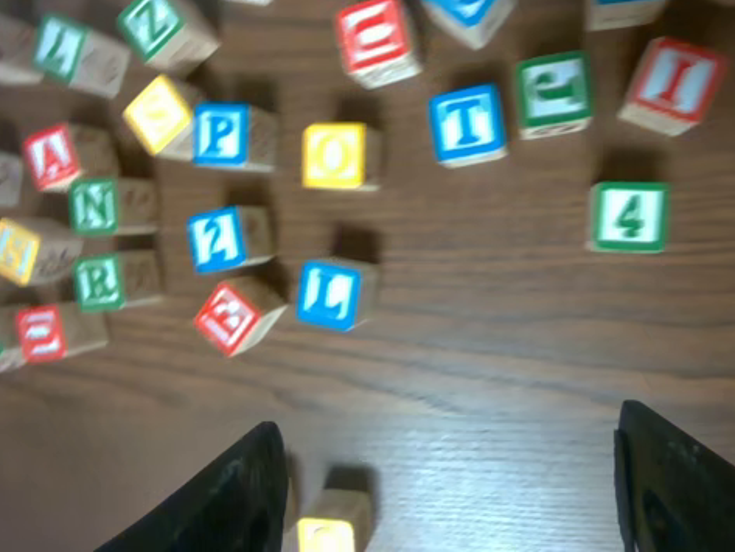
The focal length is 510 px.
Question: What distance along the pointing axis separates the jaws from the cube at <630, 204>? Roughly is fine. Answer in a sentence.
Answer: For the fingertips to be even with the cube at <630, 204>, the arm must advance 14 cm.

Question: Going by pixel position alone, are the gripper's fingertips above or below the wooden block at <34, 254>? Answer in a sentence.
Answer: The gripper's fingertips appear below the wooden block at <34, 254> in the photo.

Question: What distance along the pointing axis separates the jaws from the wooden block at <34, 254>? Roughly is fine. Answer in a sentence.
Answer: For the fingertips to be even with the wooden block at <34, 254>, the arm must advance 19 cm.

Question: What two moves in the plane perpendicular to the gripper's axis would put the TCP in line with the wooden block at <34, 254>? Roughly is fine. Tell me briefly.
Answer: It's 23 cm to the left and 4 cm down.

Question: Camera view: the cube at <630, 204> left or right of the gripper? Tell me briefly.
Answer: The cube at <630, 204> lies to the gripper's right.

